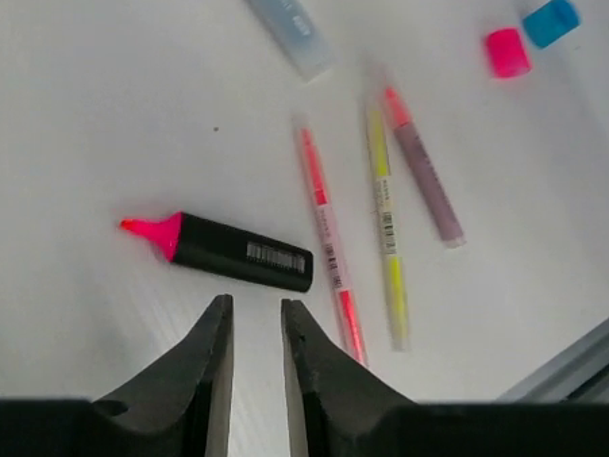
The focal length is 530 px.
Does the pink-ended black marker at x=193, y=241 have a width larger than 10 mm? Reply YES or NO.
YES
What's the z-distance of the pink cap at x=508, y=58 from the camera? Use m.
Roughly 0.359 m from the viewpoint.
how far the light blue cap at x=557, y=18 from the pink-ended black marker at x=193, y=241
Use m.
roughly 0.310 m
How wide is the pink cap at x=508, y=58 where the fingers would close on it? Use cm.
Looks like 2.3 cm.
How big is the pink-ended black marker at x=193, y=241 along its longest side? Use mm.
99 mm end to end.
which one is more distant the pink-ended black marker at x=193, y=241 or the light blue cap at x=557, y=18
The more distant is the light blue cap.
